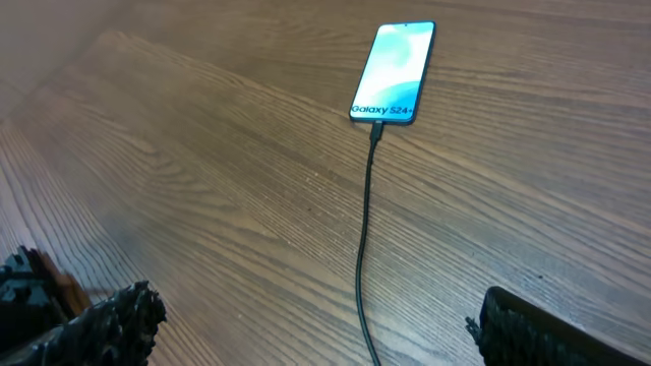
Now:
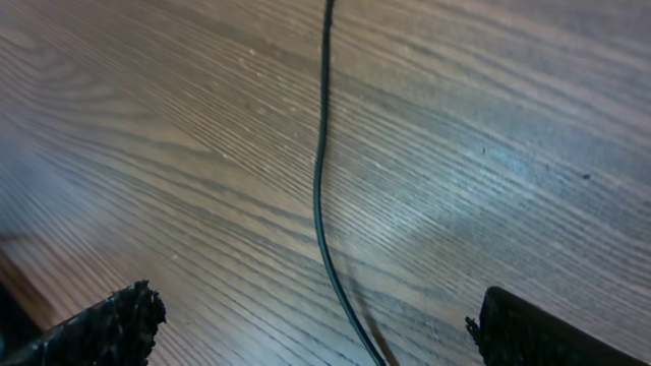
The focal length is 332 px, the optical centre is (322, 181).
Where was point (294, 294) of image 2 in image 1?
[333, 350]
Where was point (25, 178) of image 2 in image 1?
[124, 245]
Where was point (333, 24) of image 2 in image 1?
[373, 163]
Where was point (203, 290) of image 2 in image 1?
[260, 344]
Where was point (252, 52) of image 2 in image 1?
[316, 174]
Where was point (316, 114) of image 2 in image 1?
[359, 220]
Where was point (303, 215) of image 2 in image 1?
[345, 289]
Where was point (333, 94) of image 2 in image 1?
[371, 208]
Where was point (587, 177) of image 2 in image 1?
[541, 277]
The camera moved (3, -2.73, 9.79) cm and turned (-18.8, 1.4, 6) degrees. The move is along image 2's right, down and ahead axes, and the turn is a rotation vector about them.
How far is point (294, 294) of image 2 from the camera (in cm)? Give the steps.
Same point in image 1: (333, 350)
Lens distortion: small
With the camera's turn undone = (333, 350) rotated by (18.8, -1.4, -6) degrees = (335, 227)
Disparity in y = 227 - 294 = -67 px
Pixels from centre = 227 - 181 = 46 px
Depth = (focal length × move down - pixels from centre × move ahead) / disparity = (332 × (-2.73) - 46 × 9.79) / (-67) = (-906.36 - 450.34) / (-67) = -1356.7 / (-67) = 20.2 cm
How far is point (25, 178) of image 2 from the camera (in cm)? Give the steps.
Same point in image 1: (124, 245)
Lens distortion: small
With the camera's turn undone = (124, 245) rotated by (18.8, -1.4, -6) degrees = (119, 156)
Disparity in x = 119 - 25 = 94 px
Pixels from centre = 119 - 322 = -203 px
Depth = (focal length × move right - pixels from centre × move ahead) / disparity = (332 × 3 - (-203) × 9.79) / 94 = (996 - (-1987.37)) / 94 = 2983.37 / 94 = 31.7 cm
